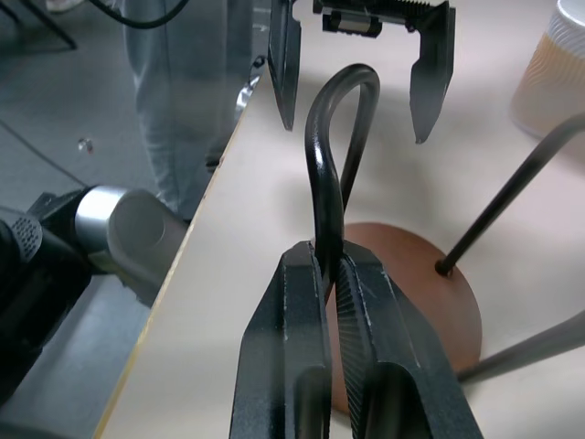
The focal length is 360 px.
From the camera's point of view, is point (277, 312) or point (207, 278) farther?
point (207, 278)

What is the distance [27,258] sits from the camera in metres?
0.279

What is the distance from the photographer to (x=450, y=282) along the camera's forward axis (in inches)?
7.85

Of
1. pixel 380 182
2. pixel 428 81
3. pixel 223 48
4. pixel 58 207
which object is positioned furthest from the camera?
pixel 223 48

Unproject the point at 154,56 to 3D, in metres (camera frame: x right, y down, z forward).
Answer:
(-0.282, -0.346, 0.759)

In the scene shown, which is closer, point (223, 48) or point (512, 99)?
point (512, 99)

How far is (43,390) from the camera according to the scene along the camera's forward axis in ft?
2.625

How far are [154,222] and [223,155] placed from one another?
0.150 m

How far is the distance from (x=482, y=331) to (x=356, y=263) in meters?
0.144

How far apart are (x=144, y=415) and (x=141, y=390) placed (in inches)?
0.44

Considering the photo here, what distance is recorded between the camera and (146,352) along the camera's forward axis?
17.8cm

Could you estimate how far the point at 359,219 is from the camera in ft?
0.737

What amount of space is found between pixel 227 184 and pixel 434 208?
0.136 m

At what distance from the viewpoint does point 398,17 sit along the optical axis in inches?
7.91

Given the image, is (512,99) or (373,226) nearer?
(373,226)

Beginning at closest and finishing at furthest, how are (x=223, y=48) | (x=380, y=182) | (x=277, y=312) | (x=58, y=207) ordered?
(x=277, y=312)
(x=380, y=182)
(x=58, y=207)
(x=223, y=48)

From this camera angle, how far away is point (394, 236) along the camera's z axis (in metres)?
0.215

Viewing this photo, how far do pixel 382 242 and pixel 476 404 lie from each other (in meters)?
0.091

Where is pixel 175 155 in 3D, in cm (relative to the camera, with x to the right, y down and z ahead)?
(-29.7, -16.7, 94.9)

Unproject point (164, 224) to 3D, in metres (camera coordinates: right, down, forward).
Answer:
(-0.128, 0.005, 0.373)

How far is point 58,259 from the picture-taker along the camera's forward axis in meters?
0.303

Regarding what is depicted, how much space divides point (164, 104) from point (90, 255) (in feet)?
1.957

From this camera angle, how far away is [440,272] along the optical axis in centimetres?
20.2
